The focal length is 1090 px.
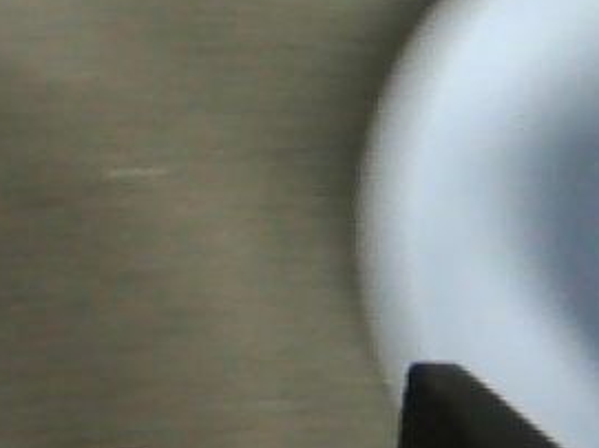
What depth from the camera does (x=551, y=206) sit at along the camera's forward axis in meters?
0.312

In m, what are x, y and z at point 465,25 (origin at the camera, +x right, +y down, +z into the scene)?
(0.046, -0.055, 0.306)

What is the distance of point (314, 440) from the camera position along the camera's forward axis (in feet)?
1.061

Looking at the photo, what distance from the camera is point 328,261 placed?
0.330 meters

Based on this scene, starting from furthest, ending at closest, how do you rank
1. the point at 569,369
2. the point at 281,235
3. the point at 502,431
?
the point at 281,235 → the point at 569,369 → the point at 502,431

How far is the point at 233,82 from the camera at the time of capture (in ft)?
1.121

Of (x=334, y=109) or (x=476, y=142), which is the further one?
(x=334, y=109)

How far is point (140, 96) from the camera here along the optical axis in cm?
34.6

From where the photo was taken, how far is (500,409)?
4.36 inches

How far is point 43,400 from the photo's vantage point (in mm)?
337

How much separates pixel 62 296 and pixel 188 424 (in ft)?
0.187

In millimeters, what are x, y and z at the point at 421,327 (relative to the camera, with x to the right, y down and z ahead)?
(33, 28, 306)

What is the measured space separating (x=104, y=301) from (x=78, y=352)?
0.018m

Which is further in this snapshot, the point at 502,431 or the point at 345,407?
the point at 345,407

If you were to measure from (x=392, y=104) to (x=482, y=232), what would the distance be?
0.172 ft

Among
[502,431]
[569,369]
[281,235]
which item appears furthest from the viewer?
[281,235]

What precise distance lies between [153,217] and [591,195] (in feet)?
0.420

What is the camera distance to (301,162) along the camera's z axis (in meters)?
0.335

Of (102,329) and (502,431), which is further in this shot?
(102,329)

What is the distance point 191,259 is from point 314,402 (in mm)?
57

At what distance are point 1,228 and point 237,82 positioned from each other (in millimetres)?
91

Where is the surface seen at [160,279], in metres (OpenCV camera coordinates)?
(-0.043, 0.017, 0.336)

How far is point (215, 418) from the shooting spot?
1.077 ft
